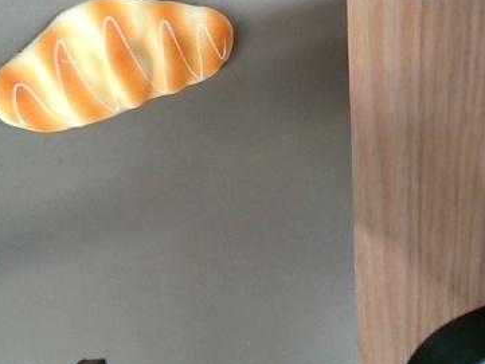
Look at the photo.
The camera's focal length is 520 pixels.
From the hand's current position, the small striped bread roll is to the left.
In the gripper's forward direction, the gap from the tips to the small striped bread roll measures 130 mm.
